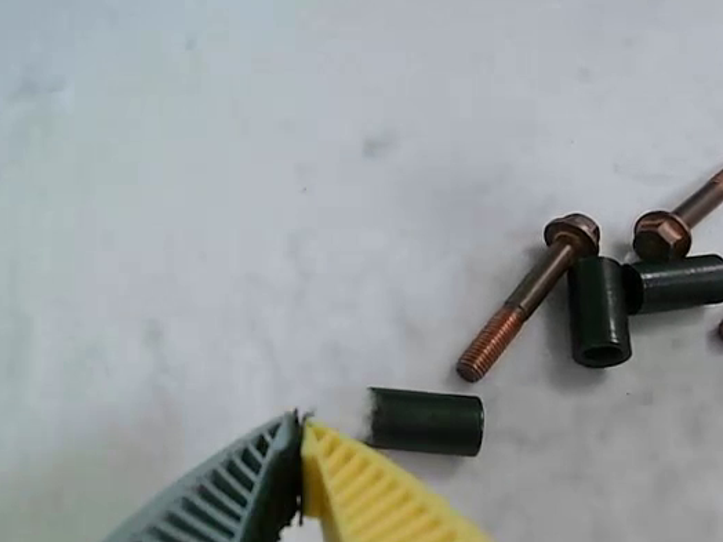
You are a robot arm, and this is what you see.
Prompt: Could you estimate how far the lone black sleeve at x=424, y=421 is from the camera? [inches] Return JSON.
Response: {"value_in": 6.9}

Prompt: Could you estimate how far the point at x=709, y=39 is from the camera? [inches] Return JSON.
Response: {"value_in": 12.0}

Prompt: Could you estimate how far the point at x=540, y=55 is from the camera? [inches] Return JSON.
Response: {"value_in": 11.5}

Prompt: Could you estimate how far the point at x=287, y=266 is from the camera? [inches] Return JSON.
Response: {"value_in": 8.6}

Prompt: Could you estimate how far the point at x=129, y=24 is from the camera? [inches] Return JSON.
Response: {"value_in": 11.3}

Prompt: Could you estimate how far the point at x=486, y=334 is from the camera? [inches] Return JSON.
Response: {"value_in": 7.9}

